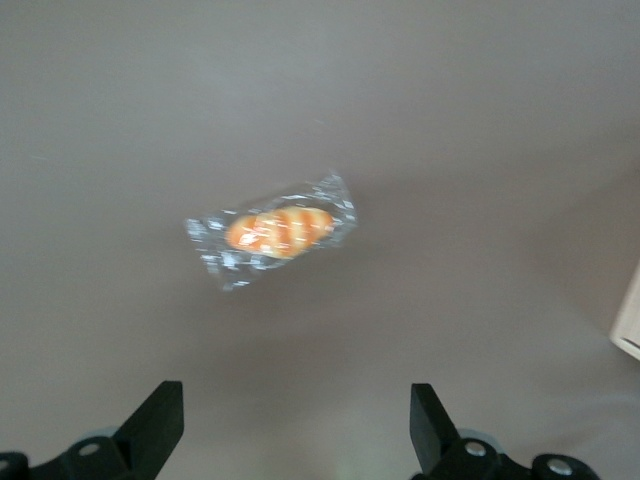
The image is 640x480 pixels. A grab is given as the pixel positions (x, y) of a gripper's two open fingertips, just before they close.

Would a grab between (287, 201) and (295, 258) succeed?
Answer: Yes

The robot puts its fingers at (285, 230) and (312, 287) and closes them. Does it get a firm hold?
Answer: No

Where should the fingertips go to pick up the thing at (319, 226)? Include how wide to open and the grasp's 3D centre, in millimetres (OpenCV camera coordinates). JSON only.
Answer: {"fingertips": [[274, 201], [296, 261]], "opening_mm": 86, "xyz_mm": [-49, -17, 508]}

